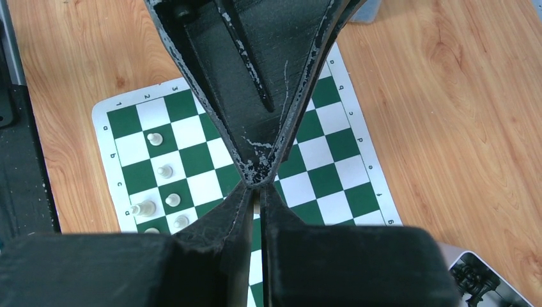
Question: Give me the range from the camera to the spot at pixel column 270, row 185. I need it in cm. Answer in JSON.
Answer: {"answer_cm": 12.9}

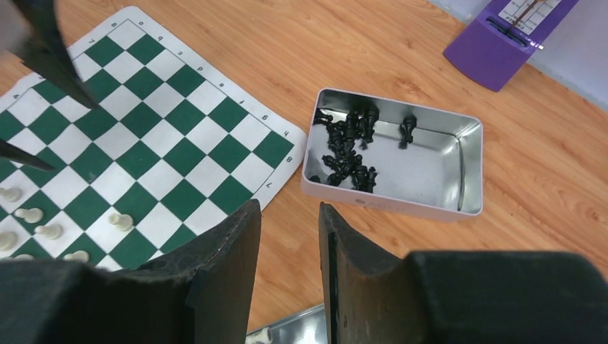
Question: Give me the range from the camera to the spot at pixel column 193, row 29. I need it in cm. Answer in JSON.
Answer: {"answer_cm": 42.0}

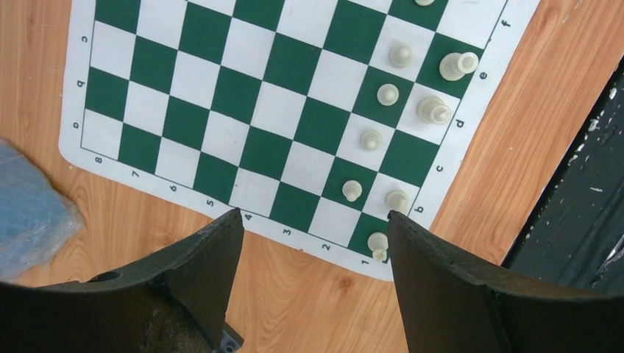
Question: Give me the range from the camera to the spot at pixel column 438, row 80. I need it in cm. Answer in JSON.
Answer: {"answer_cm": 23.6}

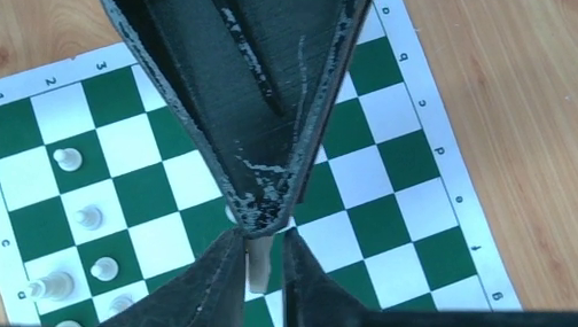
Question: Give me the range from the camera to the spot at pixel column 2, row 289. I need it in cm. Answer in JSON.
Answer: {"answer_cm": 32.6}

